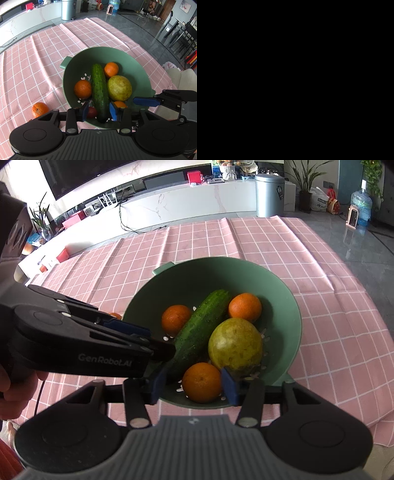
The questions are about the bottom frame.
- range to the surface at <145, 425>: 5.5 centimetres
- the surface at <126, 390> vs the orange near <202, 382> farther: the orange near <202, 382>
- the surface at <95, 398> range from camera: 6.7 centimetres
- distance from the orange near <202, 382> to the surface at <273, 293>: 13.7 centimetres
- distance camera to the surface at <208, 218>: 145.2 centimetres
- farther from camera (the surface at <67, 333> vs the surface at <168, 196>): the surface at <168, 196>
